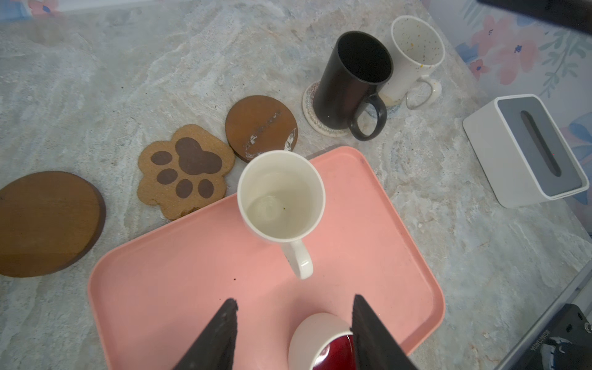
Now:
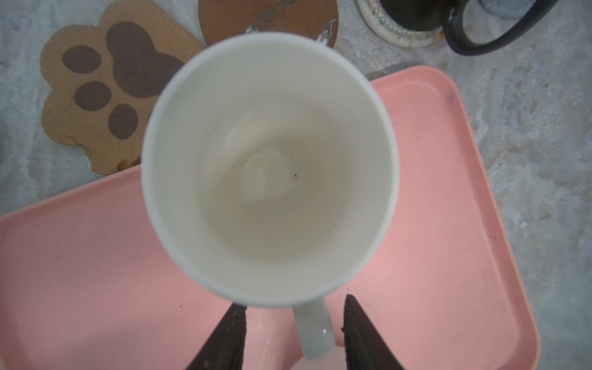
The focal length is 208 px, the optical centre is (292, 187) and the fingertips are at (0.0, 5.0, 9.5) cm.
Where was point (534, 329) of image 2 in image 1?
[439, 288]
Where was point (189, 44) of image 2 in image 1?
[220, 146]
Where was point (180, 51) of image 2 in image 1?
[215, 149]
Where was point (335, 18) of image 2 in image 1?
[296, 127]
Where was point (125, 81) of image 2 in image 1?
[185, 167]
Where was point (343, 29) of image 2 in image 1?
[300, 131]
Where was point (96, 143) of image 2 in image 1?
[169, 201]
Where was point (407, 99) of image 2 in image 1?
[340, 162]
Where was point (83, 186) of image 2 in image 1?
[162, 226]
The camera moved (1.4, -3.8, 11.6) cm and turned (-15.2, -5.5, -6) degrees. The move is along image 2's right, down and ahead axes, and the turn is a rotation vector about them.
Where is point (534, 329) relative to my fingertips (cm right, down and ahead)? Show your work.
Same point in image 1: (439, 288)
Lens distortion: small
With the camera's turn undone = (439, 288) rotated by (15.2, 5.5, 6) degrees = (446, 246)
Disparity in x = 446 - 534 = -88 px
Pixels from centre = 446 - 292 = 154 px
Depth = (focal length * move right - pixels from centre * move ahead) / disparity = (208 * 1.4 - 154 * 11.6) / (-88) = (291.2 - 1786.4) / (-88) = -1495.2 / (-88) = 17.0 cm
Right of the camera: about 19.9 cm
Down from the camera: about 10.9 cm
Offset = (right, down, depth) - fingertips = (19.9, 10.9, 17.0) - (0.0, 5.0, 9.5) = (19.9, 5.9, 7.5) cm
Between the fingers? no
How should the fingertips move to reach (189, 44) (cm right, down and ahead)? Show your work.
Same point in image 1: (220, 146)
Lens distortion: small
With the camera's turn undone = (220, 146) rotated by (15.2, 5.5, 6) degrees = (244, 79)
Disparity in x = 244 - 189 = 55 px
Pixels from centre = 244 - 292 = -48 px
Depth = (focal length * move right - pixels from centre * move ahead) / disparity = (208 * 1.4 - (-48) * 11.6) / 55 = (291.2 - (-556.8)) / 55 = 848 / 55 = 15.4 cm
Right of the camera: about -7.6 cm
Down from the camera: about -9.9 cm
Offset = (right, down, depth) - fingertips = (-7.6, -9.9, 15.4) - (0.0, 5.0, 9.5) = (-7.6, -14.9, 5.9) cm
Between the fingers? no
